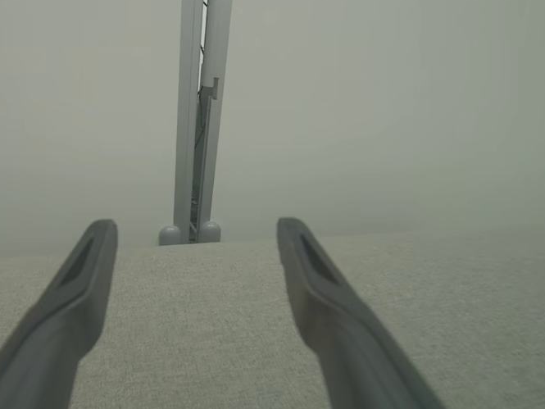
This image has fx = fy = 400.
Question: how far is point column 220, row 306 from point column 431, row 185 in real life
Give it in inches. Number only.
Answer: 26.1

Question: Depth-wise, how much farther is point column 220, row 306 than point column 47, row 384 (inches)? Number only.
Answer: 11.0

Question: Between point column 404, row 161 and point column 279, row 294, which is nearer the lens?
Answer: point column 279, row 294

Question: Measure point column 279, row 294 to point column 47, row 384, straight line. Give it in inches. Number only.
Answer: 12.4

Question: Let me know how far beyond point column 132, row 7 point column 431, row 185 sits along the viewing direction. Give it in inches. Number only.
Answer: 13.1

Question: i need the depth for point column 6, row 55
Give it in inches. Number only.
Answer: 20.1

